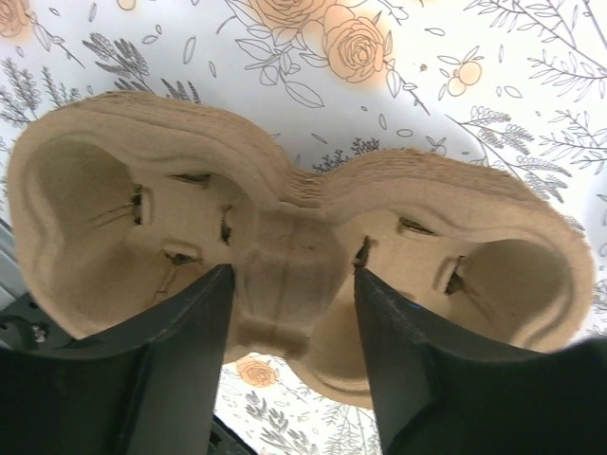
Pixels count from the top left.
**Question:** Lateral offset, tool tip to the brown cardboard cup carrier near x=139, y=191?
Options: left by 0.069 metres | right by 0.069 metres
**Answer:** left by 0.069 metres

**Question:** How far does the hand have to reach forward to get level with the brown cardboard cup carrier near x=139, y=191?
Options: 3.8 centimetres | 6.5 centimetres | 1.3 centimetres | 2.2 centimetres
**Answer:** 3.8 centimetres

